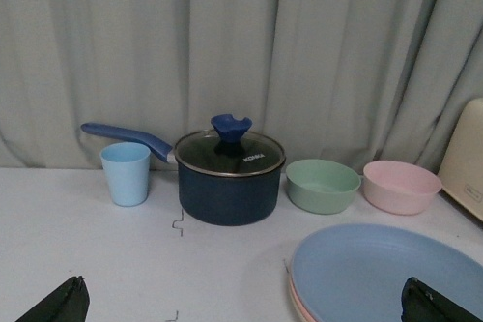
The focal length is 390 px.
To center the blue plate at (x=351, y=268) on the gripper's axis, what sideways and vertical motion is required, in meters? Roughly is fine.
0.18 meters right, 0.25 meters down

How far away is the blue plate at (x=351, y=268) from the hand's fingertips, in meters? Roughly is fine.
about 0.43 meters

